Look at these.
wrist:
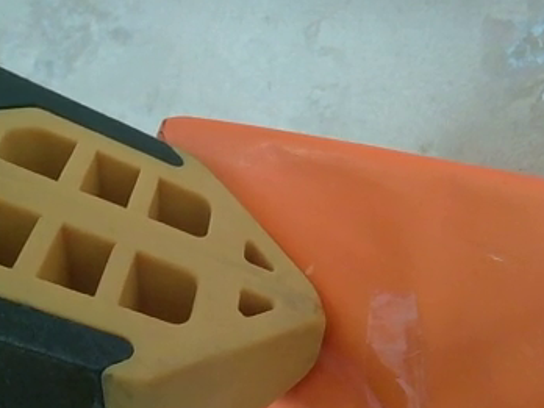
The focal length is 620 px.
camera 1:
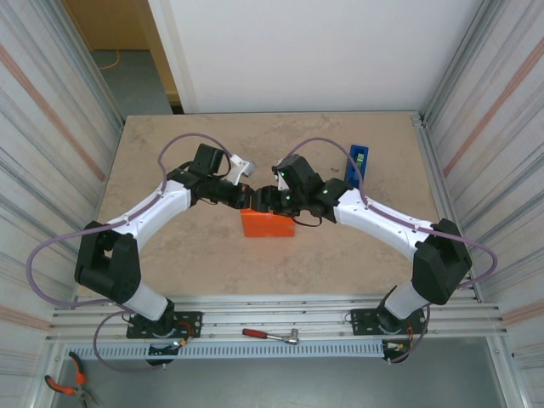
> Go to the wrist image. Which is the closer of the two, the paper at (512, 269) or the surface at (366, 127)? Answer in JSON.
{"estimate": "paper at (512, 269)"}
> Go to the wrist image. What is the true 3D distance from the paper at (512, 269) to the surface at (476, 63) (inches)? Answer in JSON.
{"estimate_in": 7.1}
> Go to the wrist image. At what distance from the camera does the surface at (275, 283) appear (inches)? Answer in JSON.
{"estimate_in": 3.8}
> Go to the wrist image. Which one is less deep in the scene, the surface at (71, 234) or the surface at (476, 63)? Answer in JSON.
{"estimate": "surface at (71, 234)"}
